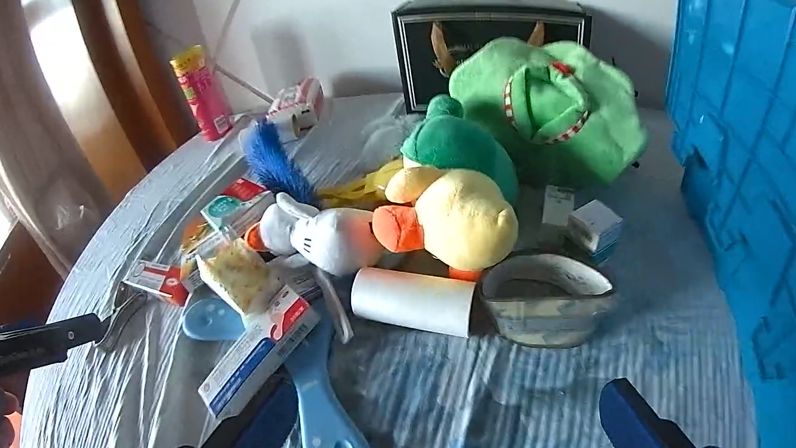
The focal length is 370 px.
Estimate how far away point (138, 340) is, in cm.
31.6
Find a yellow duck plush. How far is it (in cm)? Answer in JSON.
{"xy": [461, 217], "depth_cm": 24.8}
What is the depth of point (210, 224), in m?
0.378
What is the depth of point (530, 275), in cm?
29.1
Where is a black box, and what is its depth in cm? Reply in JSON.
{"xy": [438, 32], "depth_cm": 40.8}
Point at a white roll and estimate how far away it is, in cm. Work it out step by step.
Pixel: (424, 302)
Edges: (351, 292), (470, 310)
Apparent span = sqrt((470 - 351)**2 + (310 - 292)**2) = 120 px
Actual span ~ 9.5 cm
Depth = focal length * actual span / apparent span = 370 * 9.5 / 120 = 29.3 cm
